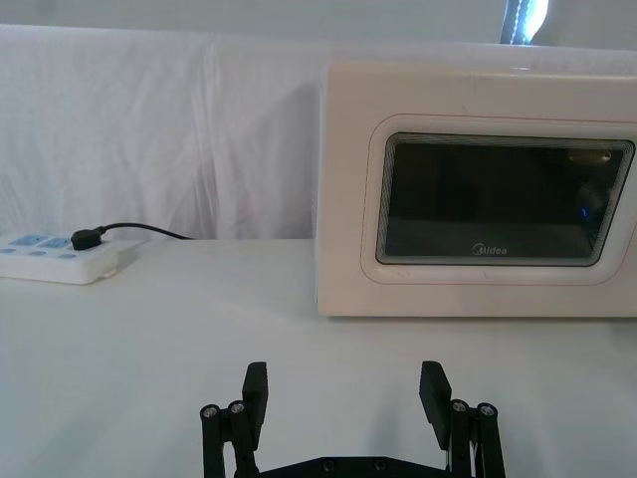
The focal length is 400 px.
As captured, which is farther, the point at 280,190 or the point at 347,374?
the point at 280,190

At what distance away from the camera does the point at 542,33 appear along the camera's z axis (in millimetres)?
844

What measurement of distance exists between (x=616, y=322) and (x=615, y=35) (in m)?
0.75

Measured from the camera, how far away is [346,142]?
0.33 m

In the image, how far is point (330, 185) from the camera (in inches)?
13.69

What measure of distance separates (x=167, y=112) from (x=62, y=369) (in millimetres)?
410

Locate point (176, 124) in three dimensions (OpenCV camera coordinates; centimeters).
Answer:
(-22.8, -17.9, 61.6)

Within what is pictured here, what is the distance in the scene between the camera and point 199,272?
0.52 metres

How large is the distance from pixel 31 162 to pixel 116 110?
0.541ft

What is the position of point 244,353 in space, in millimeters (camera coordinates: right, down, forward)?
(-72, 106, 367)

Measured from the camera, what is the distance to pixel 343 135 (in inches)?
13.01

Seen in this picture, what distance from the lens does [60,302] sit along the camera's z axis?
0.44 meters

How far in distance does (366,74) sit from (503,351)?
0.930 ft

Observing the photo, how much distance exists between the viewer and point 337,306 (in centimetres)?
39.6

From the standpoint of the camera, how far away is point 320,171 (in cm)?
34.8

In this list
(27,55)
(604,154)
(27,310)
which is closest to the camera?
(604,154)

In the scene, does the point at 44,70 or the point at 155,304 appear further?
the point at 44,70

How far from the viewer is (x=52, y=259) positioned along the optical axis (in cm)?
47.5

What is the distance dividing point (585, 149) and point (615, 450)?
0.24 metres

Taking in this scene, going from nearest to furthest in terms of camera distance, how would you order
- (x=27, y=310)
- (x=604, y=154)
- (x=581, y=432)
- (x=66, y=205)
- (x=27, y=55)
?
1. (x=581, y=432)
2. (x=604, y=154)
3. (x=27, y=310)
4. (x=27, y=55)
5. (x=66, y=205)

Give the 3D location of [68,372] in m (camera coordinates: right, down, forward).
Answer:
(-0.218, 0.115, 0.336)

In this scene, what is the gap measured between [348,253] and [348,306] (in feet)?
0.19
